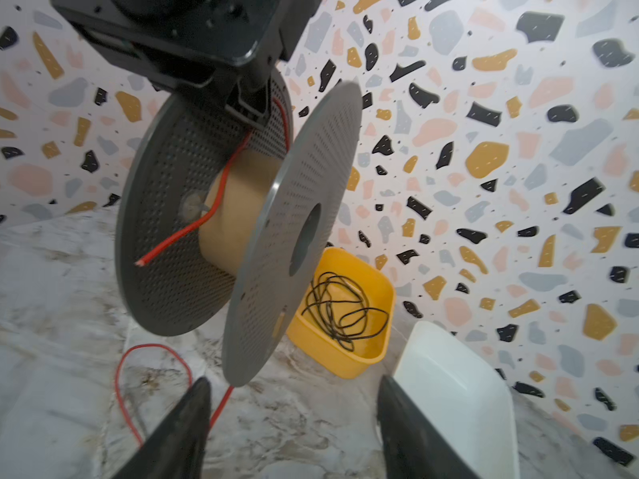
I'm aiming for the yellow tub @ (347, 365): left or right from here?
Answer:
Right
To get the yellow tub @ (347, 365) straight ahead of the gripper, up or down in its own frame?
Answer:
Down
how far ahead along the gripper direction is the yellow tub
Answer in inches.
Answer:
7.9 in
